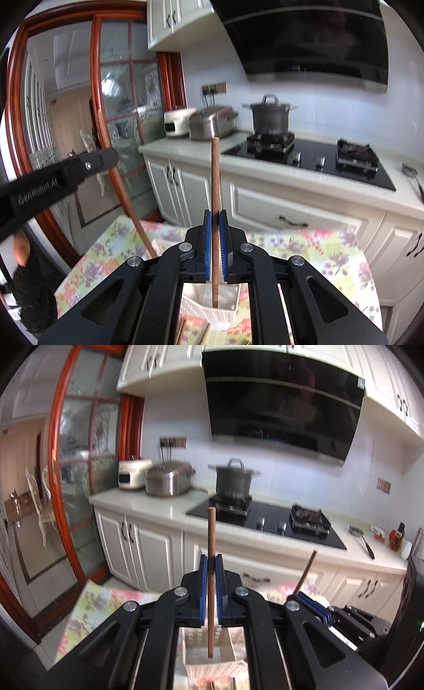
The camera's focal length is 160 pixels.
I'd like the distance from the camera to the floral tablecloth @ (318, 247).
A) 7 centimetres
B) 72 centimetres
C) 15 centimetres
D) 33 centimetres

D)

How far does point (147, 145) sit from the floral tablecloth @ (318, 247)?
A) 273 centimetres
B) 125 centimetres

B)

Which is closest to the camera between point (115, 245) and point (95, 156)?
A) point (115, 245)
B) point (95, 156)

B)

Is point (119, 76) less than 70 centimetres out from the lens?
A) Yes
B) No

B)

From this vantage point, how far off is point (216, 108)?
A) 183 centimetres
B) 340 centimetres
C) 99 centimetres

C)

